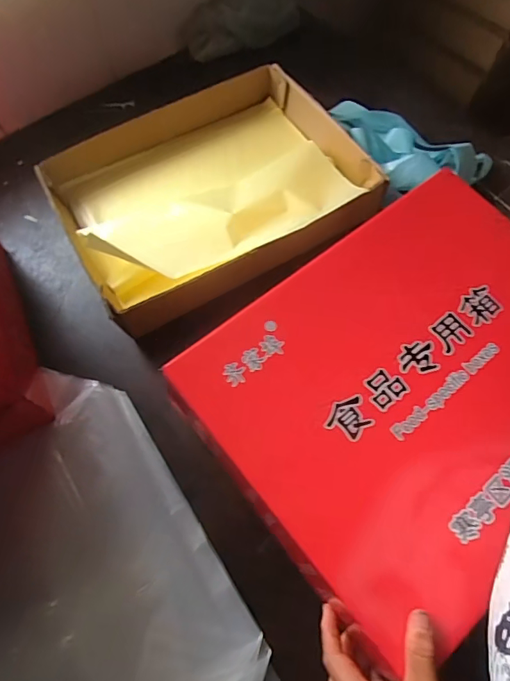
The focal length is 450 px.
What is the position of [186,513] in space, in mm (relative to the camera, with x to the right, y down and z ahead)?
(-82, 207, 542)

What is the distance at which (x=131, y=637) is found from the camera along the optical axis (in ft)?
1.606

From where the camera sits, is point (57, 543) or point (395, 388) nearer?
point (395, 388)

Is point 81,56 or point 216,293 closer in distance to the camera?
point 216,293

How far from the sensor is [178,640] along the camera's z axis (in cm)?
48.9

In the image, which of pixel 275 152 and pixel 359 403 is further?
pixel 275 152

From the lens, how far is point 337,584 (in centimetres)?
48.8

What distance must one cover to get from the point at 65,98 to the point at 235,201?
1.939 feet

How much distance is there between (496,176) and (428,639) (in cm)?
73.4

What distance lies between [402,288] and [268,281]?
242 mm

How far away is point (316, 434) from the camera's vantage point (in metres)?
0.534

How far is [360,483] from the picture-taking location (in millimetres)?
544

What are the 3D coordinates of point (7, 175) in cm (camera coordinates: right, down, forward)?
(-46.9, -31.3, 86.0)

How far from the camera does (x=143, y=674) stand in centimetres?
47.2

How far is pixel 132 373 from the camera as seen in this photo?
67.1 centimetres

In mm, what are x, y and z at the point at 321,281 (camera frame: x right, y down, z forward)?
(73, -64, 497)

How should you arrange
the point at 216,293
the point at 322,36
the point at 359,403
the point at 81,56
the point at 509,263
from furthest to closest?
the point at 322,36 → the point at 81,56 → the point at 216,293 → the point at 509,263 → the point at 359,403

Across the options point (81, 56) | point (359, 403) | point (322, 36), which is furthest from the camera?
point (322, 36)

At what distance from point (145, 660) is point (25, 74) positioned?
1.029 m

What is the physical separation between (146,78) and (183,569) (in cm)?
101.2

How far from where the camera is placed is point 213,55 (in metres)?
1.016

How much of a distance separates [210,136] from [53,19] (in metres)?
0.384

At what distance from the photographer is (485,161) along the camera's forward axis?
0.774 metres
